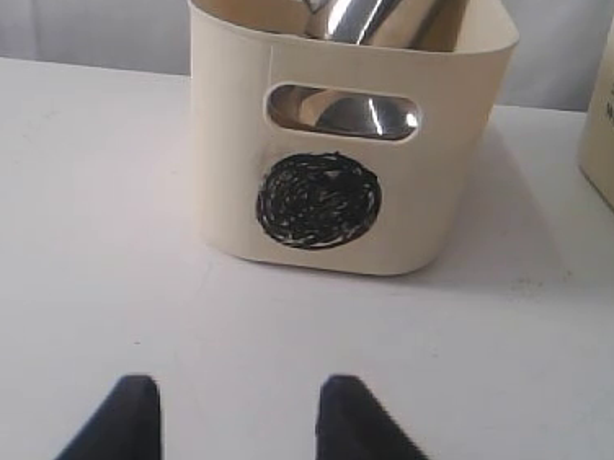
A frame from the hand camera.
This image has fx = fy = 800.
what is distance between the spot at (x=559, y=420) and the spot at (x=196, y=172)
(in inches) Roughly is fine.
Straight line: 9 inches.
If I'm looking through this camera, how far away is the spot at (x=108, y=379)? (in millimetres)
The depth is 375 millimetres.
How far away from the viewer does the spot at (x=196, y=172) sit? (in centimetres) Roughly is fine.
Approximately 46 centimetres.
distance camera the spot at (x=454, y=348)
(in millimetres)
It's roughly 435 millimetres from the lens.
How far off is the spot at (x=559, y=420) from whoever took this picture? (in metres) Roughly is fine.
I'd say 0.40 metres.
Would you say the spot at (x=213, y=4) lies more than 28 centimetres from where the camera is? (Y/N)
Y
